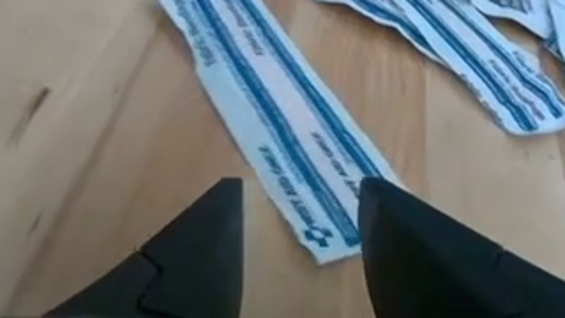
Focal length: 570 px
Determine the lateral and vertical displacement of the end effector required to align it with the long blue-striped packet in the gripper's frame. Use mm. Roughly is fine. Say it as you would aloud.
six millimetres to the left / four millimetres up
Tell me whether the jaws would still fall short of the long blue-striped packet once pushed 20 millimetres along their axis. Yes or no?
yes
